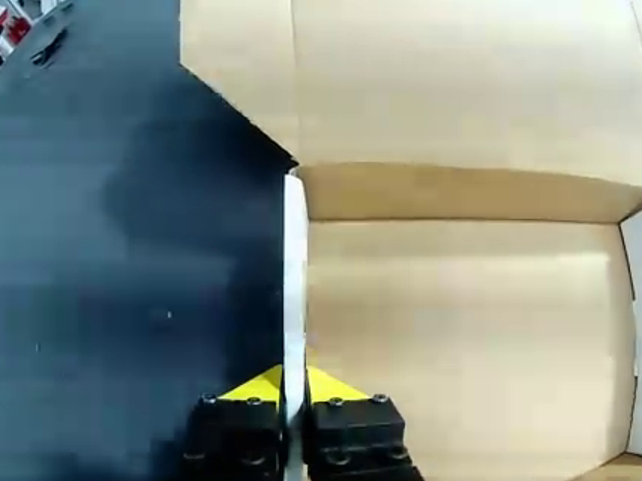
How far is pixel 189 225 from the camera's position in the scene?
0.135 metres

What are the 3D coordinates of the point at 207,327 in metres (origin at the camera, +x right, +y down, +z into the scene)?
(-0.046, 0.036, 0.120)

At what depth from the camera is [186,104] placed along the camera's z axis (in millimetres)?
160

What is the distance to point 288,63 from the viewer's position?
84 mm

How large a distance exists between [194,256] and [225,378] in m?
0.054

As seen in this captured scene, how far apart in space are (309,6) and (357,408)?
115mm

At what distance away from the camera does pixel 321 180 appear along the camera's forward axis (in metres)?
0.107

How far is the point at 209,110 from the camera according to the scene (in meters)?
0.157

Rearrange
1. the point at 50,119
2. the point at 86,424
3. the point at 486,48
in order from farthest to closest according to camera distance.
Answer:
the point at 50,119 > the point at 86,424 > the point at 486,48

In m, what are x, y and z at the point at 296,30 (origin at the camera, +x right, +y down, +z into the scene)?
(-0.006, -0.063, 0.079)

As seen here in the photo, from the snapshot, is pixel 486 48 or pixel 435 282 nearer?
pixel 486 48

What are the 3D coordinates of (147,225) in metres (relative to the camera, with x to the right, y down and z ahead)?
(-0.083, -0.008, 0.137)

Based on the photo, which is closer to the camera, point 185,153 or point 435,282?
point 435,282

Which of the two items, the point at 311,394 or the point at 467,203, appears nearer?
the point at 311,394

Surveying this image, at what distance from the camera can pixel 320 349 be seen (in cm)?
12.2

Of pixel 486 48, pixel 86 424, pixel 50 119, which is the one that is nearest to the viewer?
pixel 486 48

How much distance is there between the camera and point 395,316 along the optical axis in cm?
12.2

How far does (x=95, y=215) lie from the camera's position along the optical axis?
0.141m

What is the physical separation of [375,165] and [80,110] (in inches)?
8.74

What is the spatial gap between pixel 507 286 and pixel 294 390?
0.098 meters

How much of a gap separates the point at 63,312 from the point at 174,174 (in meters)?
0.097

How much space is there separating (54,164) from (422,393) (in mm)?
257

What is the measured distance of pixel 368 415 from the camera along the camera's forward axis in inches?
2.82
